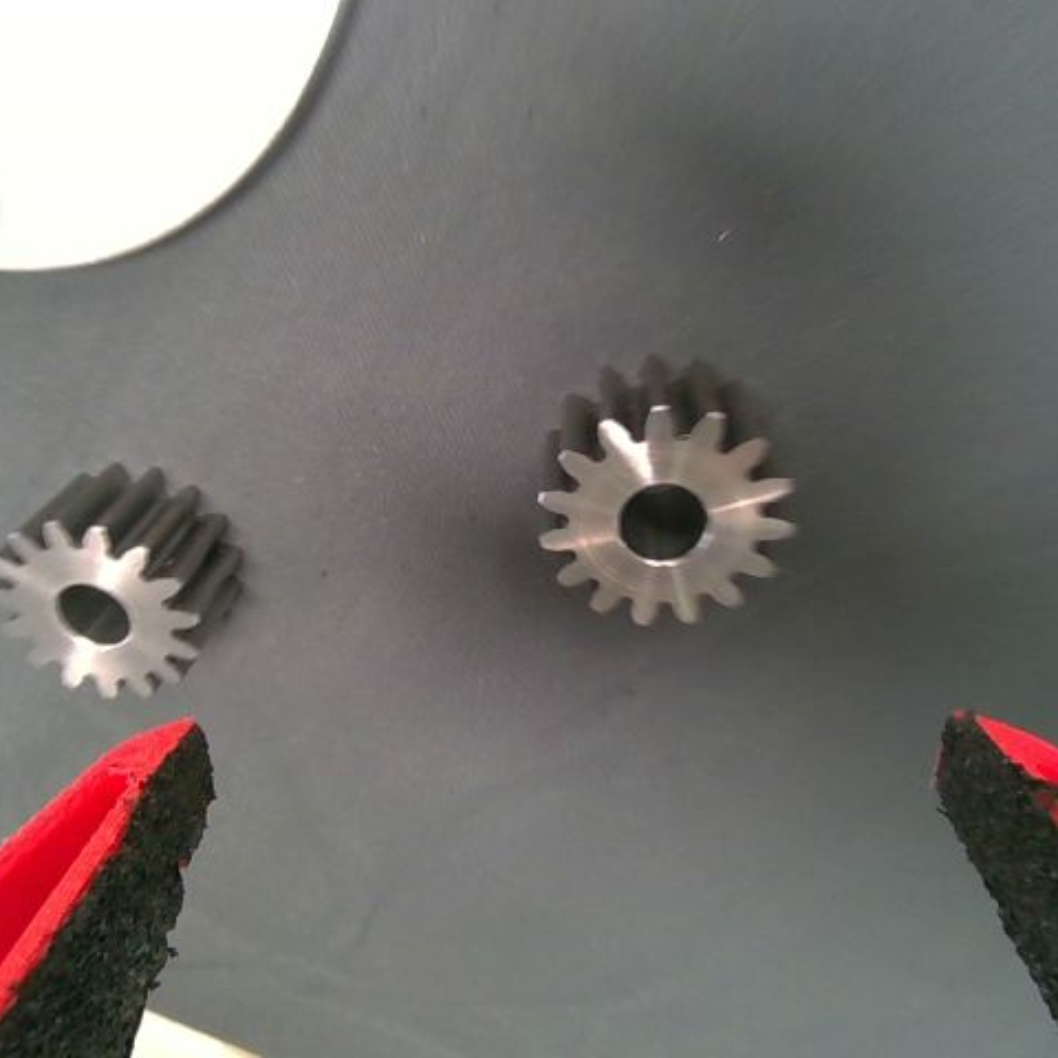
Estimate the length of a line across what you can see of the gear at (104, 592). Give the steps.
Actual size ≈ 4.1 cm
Edge pixels: (54, 662), (174, 496)
Size in the image = √((174 - 54)² + (662 - 496)²) = 205 px
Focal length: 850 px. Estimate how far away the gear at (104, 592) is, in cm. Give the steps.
Distance = focal length · actual size / size in the image = 850 · 4.1 / 205 = 17.0 cm
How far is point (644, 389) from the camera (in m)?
0.15
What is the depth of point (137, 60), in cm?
12.8
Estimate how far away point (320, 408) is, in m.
0.16
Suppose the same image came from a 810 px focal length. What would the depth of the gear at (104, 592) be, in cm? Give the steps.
Distance = focal length · actual size / size in the image = 810 · 4.1 / 205 = 16.2 cm
